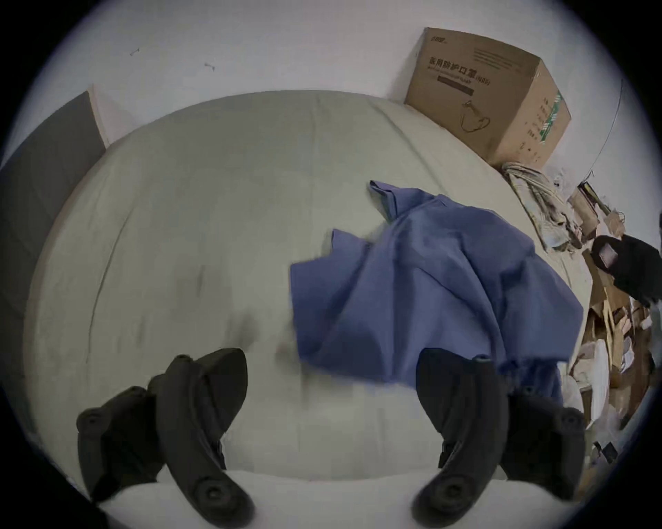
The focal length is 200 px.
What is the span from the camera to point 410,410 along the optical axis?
115mm

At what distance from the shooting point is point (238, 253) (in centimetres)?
16.6

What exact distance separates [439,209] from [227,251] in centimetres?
23.6

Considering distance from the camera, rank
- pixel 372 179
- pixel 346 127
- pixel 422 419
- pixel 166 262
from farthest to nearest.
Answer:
pixel 346 127 → pixel 372 179 → pixel 166 262 → pixel 422 419

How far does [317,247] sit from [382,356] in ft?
0.359

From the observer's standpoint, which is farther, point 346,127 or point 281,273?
point 346,127

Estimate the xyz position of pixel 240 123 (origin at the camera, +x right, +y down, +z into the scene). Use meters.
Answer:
(-0.206, -0.323, 0.336)

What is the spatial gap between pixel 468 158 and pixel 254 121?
22.72 inches

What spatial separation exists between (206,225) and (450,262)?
9.85 inches

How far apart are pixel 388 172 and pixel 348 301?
22.2 centimetres

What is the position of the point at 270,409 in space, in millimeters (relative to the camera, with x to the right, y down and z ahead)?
(-41, 99, 106)

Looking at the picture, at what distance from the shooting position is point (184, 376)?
0.050 m

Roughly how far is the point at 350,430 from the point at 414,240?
0.172 metres

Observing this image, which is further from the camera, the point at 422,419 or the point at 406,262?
the point at 406,262

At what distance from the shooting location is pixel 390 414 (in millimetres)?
112

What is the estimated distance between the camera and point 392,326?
143mm

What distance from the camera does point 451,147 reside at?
0.429 meters

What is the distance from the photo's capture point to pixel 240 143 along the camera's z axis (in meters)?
0.277

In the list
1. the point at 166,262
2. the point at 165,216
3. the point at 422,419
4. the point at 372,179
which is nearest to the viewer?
the point at 422,419

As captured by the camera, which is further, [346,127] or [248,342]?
[346,127]

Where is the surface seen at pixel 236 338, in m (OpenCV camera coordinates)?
(-0.071, 0.054, 0.129)

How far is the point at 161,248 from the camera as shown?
15.7 cm

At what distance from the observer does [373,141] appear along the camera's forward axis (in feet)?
1.081
